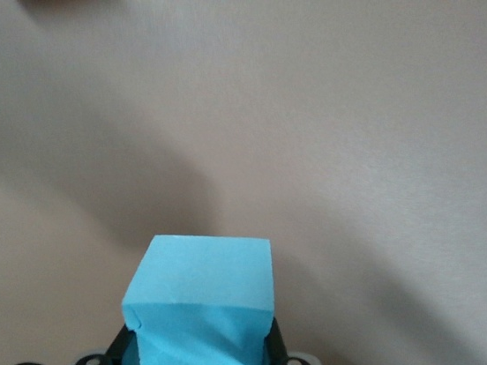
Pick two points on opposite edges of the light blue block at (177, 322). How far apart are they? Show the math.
Real size ≈ 5.5 cm
Endpoints: (126, 321), (270, 326)
Size in pixels = √((270 - 126)² + (326 - 321)²) = 144 px
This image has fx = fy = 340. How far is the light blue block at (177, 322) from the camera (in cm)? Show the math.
Depth = focal length · real size / size in pixels = 340 · 5.5 / 144 = 13.0 cm
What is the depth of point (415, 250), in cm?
25.8
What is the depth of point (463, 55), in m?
0.218
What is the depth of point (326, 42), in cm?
22.1
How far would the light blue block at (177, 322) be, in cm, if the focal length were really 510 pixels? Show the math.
Depth = focal length · real size / size in pixels = 510 · 5.5 / 144 = 19.5 cm
